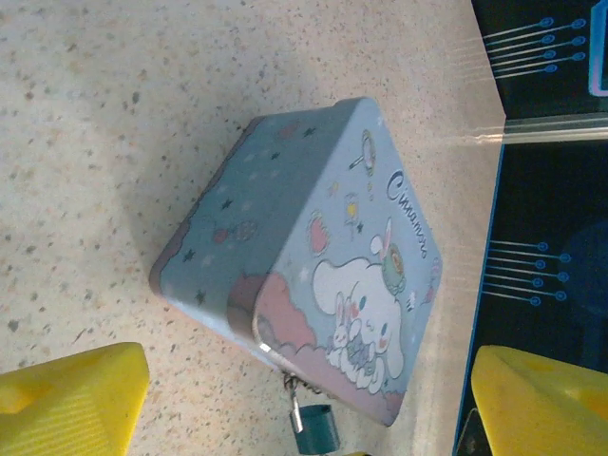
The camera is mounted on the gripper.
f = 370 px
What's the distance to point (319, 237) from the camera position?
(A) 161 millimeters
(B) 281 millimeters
A
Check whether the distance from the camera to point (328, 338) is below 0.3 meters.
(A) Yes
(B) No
A
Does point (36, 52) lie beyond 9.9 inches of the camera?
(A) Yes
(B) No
B
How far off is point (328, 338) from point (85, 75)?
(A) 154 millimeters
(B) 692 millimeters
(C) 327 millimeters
A
